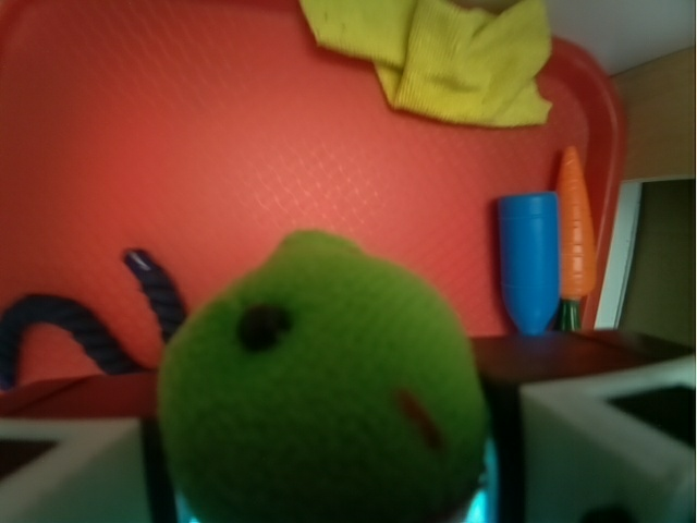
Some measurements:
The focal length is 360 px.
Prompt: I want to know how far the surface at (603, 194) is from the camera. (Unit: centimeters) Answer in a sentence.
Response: The surface at (603, 194) appears at a camera distance of 21.1 cm.

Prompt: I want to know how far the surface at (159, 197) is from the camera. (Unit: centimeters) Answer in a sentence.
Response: The surface at (159, 197) appears at a camera distance of 20.1 cm.

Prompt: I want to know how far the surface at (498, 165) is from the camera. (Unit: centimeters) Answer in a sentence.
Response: The surface at (498, 165) appears at a camera distance of 22.2 cm.

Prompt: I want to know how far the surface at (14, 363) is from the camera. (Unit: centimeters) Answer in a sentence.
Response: The surface at (14, 363) appears at a camera distance of 20.0 cm.

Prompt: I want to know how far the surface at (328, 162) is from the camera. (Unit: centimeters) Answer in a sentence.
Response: The surface at (328, 162) appears at a camera distance of 21.0 cm.

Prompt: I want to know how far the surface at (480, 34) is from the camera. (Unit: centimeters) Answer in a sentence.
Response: The surface at (480, 34) appears at a camera distance of 18.4 cm.

